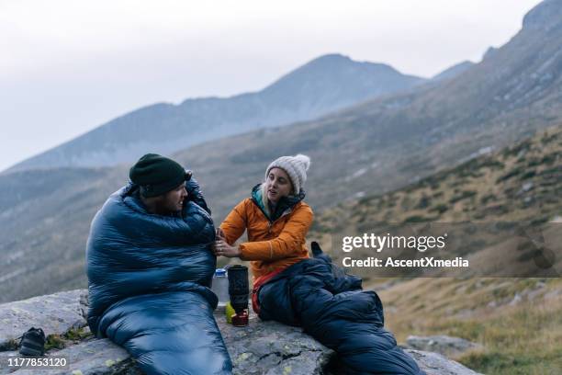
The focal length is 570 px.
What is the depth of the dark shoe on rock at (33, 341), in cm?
535.5
